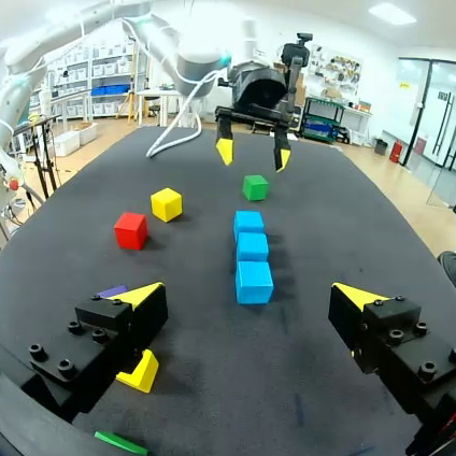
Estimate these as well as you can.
Does the blue cube seen at (253, 276) have a width larger than 7 cm? Answer in JSON. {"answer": false}
Identify the one closer to the camera: the blue cube seen at (253, 276) or the green cube seen at (255, 187). Answer in JSON. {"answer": "blue cube"}
Which one is more distant from the lens: the red cube seen at (131, 226) or the yellow cube seen at (167, 201)? Answer in JSON. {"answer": "yellow cube"}
